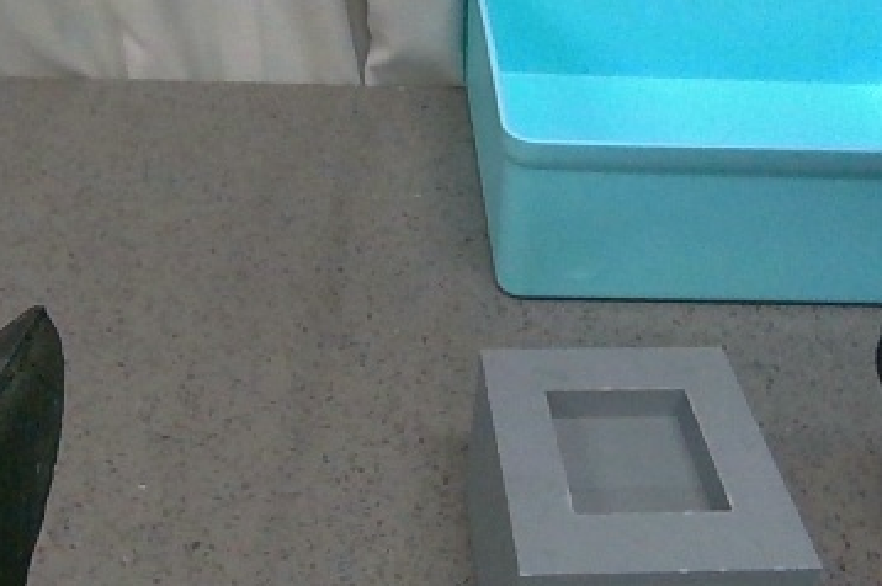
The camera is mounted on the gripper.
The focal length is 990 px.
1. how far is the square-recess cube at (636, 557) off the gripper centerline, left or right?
6.8 cm right
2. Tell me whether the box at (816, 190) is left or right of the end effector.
right
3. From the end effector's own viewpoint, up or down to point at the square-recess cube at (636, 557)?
down
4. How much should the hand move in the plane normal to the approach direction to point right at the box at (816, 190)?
19.1 cm right / 16.7 cm down
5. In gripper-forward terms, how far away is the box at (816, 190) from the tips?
roughly 29.1 cm
